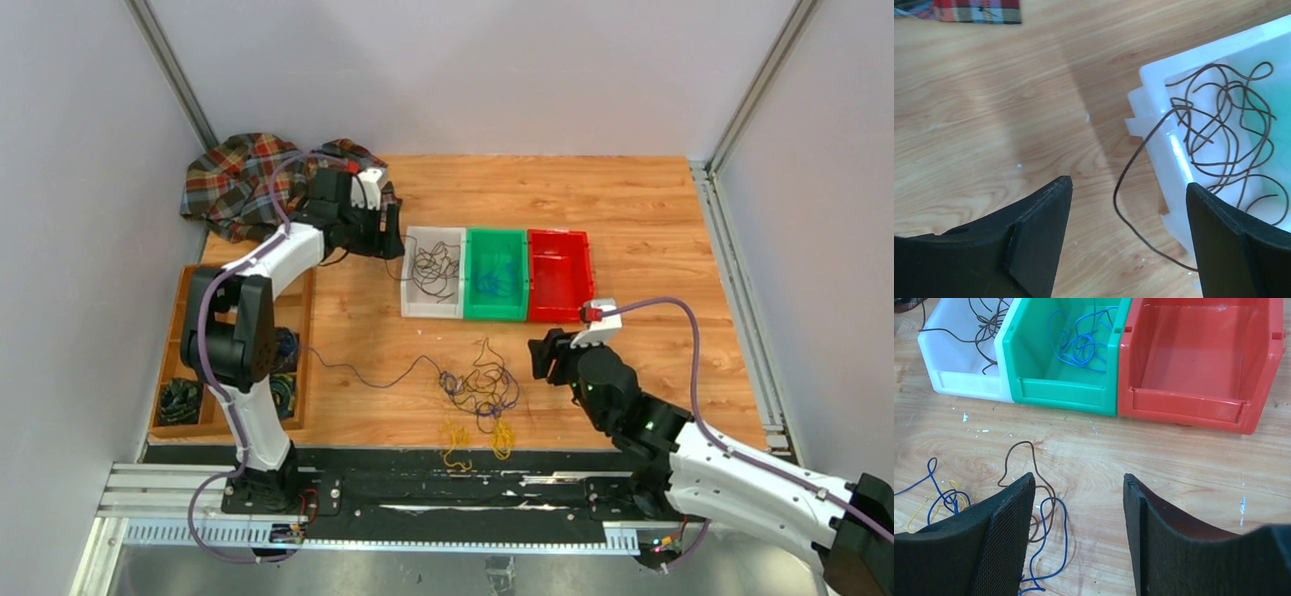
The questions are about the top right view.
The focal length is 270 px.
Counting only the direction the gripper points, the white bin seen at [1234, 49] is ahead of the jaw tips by 6.7 cm.
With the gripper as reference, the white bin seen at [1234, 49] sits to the right.
